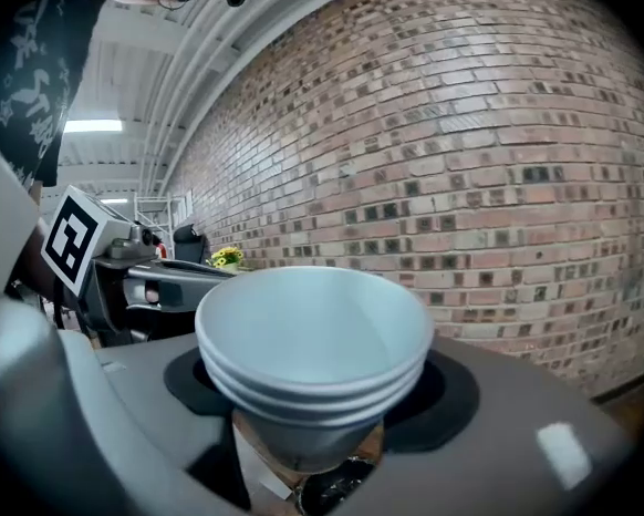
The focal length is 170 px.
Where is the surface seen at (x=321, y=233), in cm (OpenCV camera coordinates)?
(-0.2, -9.8, 65.7)

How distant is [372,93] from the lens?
423 mm

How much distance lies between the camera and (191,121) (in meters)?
1.369

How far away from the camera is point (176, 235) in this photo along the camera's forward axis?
1.314 m

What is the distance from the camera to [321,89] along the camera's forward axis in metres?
0.512

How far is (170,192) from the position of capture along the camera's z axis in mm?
2144

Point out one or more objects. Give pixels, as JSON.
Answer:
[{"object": "paper cups", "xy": [315, 344]}]

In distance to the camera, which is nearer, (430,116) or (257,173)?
(430,116)

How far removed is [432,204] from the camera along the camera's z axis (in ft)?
1.397

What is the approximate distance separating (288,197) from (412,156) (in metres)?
0.521

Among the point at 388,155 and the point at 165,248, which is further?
the point at 165,248

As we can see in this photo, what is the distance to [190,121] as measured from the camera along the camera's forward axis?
1.397m

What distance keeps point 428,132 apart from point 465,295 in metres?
0.501

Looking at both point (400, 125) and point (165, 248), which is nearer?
point (400, 125)

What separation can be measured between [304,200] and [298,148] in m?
0.237

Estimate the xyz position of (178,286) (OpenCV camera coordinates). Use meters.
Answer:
(-0.110, 0.024, 0.106)

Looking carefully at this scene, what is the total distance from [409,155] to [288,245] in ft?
1.981

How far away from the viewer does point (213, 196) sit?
115.2cm
